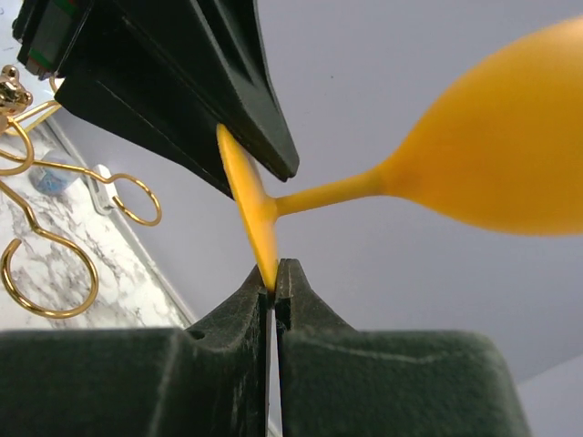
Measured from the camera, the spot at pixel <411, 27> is 56.7 centimetres away.
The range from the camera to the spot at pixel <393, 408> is 3.0 centimetres.
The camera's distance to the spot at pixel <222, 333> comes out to 7.4 centimetres.
